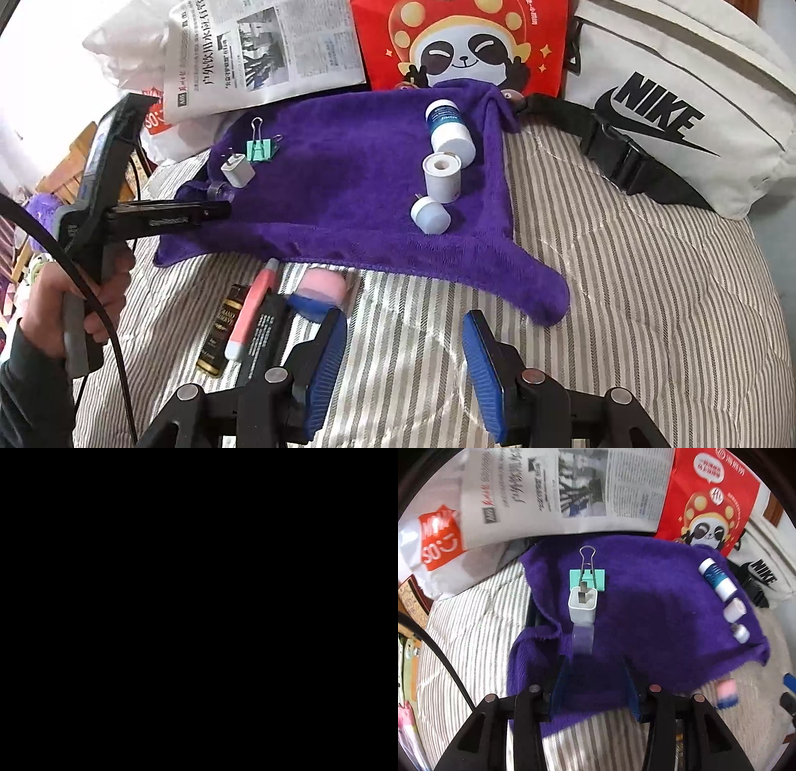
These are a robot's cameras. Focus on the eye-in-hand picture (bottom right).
### Please compare the purple towel at column 646, row 610 and the white plug adapter at column 583, row 606 and say which is nearer to the camera. Reply in plain English.
The closer one is the white plug adapter.

### Can you measure the white plug adapter at column 583, row 606 to the blue-and-white bottle at column 717, row 578? Reply in plain English.
About 22.2 centimetres.

### How much more distant than the spot at column 554, row 734 is the newspaper at column 571, row 490? Reply in plain English.
by 2.5 centimetres

### Depth to the green binder clip at column 587, row 575, please. Reply in plain English.
That's 17.1 centimetres.

### Which lies at the greater depth: the spot at column 674, row 706 or the blue-and-white bottle at column 717, row 578? Reply in plain English.
It's the blue-and-white bottle at column 717, row 578.

### Guess how far the spot at column 612, row 517 is from the lens. Reply in plain English.
Close to 17.1 centimetres.

### Let me know the depth of the spot at column 563, row 606. Reply in plain English.
Its depth is about 16.7 centimetres.

